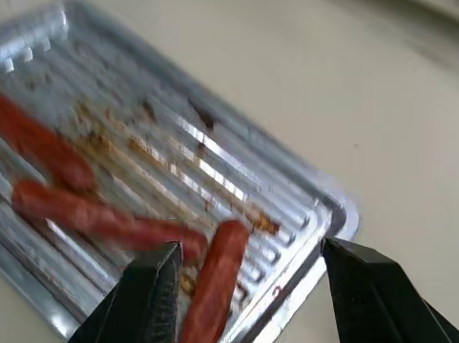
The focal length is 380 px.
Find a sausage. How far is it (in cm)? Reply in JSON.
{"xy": [208, 311], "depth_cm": 17.0}
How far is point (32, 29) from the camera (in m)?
0.233
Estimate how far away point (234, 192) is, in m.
0.204
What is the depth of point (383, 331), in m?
0.065
